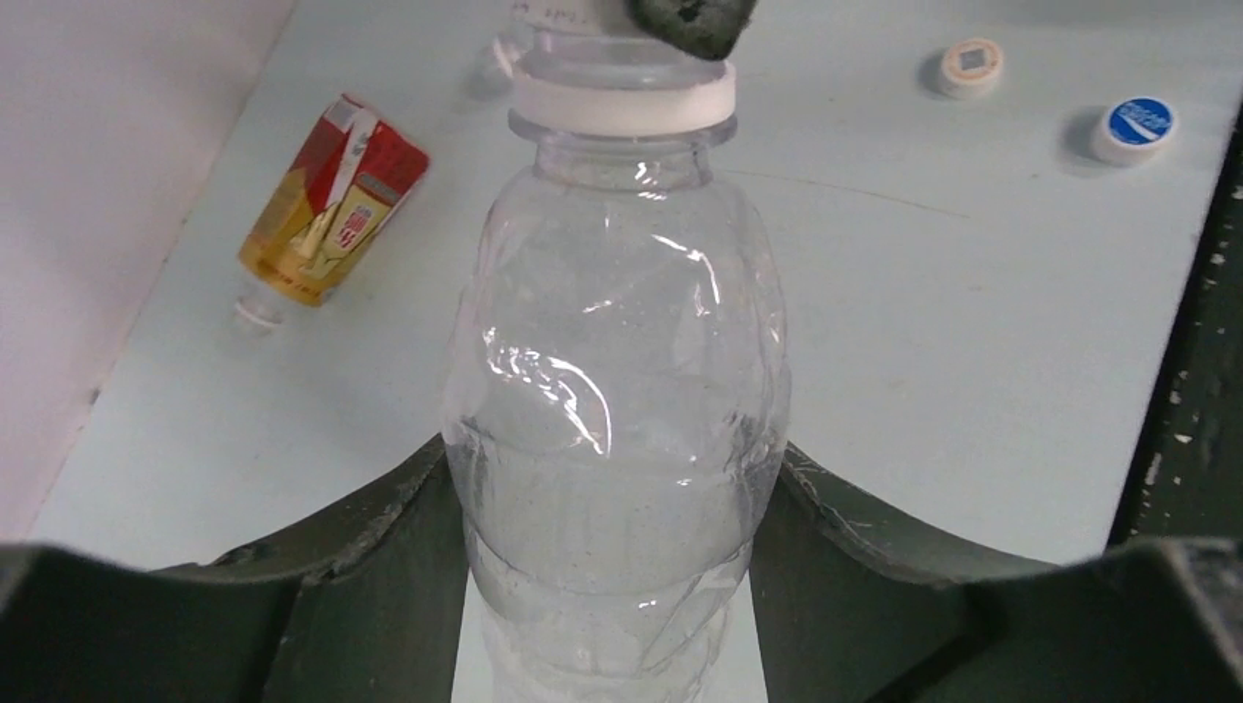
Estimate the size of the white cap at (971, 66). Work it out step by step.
Actual span: about 3.1 cm
Edges: (971, 40), (971, 97)
Span in the image = 97 - 40 = 57 px
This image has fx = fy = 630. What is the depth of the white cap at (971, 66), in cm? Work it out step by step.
Depth = focal length * actual span / span in the image = 630 * 3.1 / 57 = 34.3 cm
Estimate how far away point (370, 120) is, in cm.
40.9
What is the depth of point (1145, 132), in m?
0.29
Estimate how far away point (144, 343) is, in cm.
54.2
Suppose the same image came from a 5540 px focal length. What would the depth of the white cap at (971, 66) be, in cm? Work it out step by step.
Depth = focal length * actual span / span in the image = 5540 * 3.1 / 57 = 301.3 cm
